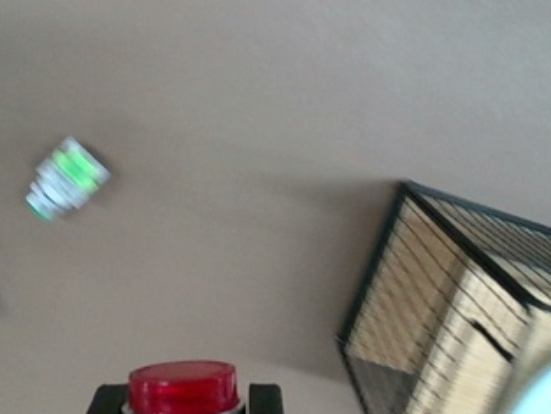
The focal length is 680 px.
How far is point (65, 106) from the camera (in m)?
0.547
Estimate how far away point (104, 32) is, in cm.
53.4
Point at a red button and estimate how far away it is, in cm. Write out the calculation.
Position in the image: (178, 388)
Edge pixels: (128, 389), (236, 389)
Apparent size = 236 - 128 = 108 px
Real size ~ 2.2 cm
Depth = focal length * real size / apparent size = 680 * 2.2 / 108 = 13.9 cm
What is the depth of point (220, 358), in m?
0.601
